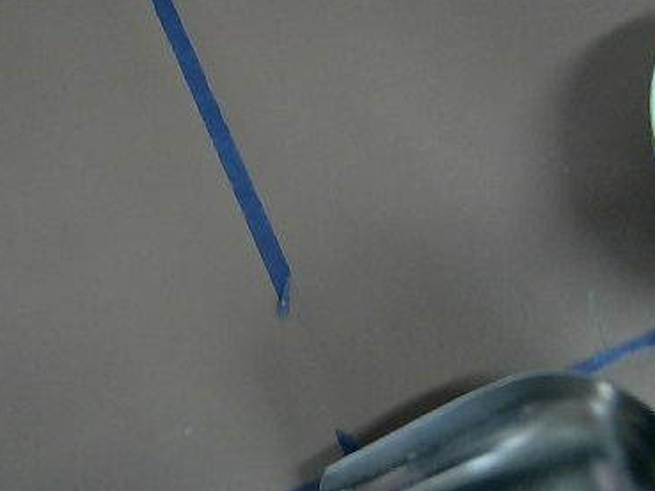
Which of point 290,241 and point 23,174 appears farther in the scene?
point 23,174

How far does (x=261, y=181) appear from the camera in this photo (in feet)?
1.243

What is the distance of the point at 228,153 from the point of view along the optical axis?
0.383 m

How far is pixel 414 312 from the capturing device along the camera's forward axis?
360 millimetres

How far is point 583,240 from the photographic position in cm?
35.3

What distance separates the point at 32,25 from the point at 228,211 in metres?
0.144

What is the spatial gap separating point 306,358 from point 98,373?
97 millimetres

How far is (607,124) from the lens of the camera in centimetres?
35.9

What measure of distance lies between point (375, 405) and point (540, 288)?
0.283 ft

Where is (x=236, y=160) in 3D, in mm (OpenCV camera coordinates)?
(-42, -40, 382)

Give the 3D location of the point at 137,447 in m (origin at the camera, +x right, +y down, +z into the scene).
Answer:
(-0.085, 0.090, 0.371)

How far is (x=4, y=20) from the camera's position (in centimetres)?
41.1

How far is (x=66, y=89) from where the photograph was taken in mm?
400

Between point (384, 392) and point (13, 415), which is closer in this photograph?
point (384, 392)

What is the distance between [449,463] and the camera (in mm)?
322

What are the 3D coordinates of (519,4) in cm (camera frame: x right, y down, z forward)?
(8.7, -11.0, 37.2)

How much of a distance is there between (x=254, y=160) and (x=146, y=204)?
0.183ft

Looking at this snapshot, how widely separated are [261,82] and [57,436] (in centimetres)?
18.9

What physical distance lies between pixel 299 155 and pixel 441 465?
14.9 centimetres

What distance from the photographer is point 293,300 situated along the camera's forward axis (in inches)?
14.55
